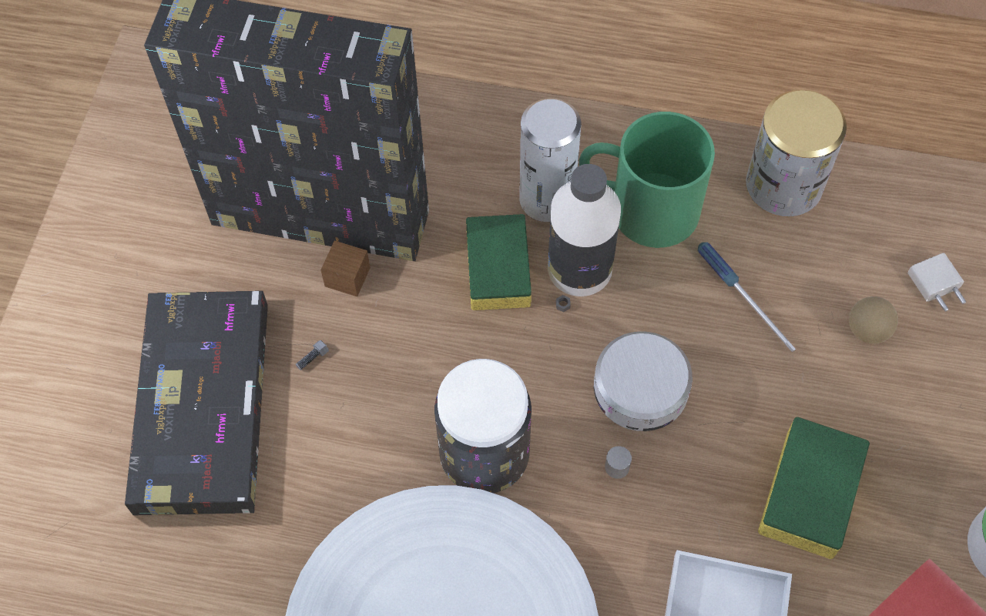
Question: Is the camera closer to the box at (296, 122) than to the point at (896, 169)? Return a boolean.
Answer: True

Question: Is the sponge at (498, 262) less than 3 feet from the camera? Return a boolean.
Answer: False

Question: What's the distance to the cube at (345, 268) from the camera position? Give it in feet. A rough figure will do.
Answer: 4

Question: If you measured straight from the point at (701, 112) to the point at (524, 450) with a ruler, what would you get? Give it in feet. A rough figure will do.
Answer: 4

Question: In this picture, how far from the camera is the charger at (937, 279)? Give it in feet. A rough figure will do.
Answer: 4

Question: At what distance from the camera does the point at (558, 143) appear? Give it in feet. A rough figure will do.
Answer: 4

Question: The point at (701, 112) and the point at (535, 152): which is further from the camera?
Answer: point at (701, 112)

